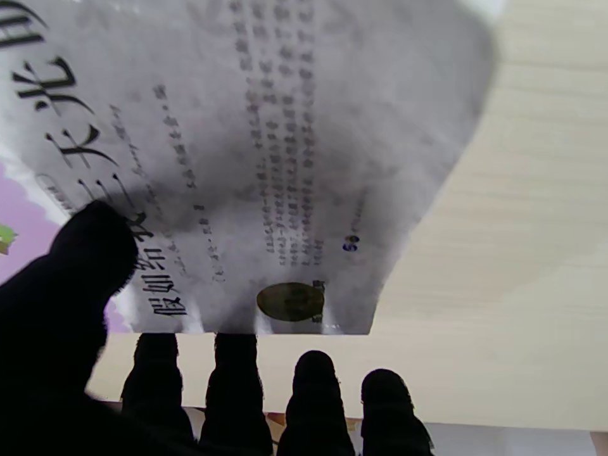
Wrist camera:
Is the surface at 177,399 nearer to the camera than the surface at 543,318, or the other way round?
The surface at 177,399 is closer to the camera.
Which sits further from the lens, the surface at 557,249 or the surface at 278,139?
Farther: the surface at 557,249
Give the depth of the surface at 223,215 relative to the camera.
4.0 inches, roughly.
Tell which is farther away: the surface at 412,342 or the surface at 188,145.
My answer is the surface at 412,342.
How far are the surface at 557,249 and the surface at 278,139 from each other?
About 5.1 inches.
